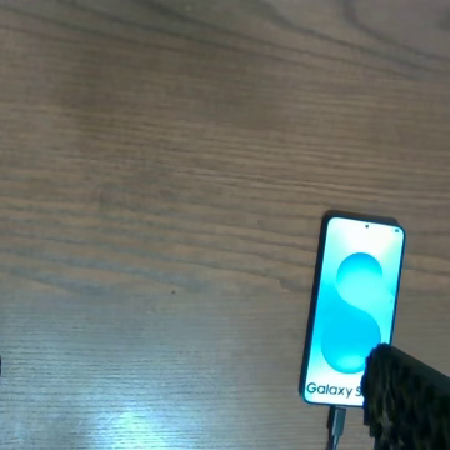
### If the gripper were to line up with the phone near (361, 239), would it shift left or right?
right

### If the hand keeps moving straight where it points, how far until the fingertips are level with the phone?
0.232 m

